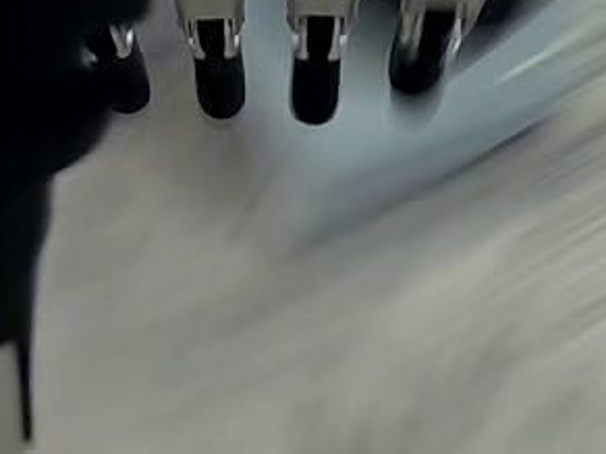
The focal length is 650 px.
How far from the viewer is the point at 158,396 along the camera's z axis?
746 millimetres

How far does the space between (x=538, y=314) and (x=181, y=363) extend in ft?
1.39

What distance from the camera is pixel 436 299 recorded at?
81.4 cm

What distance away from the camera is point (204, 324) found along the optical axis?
32.63 inches

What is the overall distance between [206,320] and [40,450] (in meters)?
0.25

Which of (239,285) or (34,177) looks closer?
(34,177)

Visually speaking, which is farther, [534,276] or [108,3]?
[534,276]

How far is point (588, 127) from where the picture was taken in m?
1.07

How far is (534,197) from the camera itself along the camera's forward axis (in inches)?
37.42

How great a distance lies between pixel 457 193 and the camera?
98.0 cm

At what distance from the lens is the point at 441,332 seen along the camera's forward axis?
0.77 metres

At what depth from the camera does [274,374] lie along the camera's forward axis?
752 mm

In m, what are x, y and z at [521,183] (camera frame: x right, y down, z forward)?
(0.315, -0.062, 0.982)

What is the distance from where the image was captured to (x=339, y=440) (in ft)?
2.21

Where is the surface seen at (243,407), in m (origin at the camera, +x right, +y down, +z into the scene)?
(-0.066, 0.202, 0.721)

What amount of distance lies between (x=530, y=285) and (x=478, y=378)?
16.2cm

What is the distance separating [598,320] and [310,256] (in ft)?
1.14

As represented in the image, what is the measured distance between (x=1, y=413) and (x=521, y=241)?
83.9 centimetres

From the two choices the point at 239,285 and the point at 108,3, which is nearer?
the point at 108,3

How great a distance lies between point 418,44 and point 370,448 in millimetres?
559

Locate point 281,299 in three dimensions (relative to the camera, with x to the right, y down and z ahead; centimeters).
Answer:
(-2.9, 9.4, 84.7)
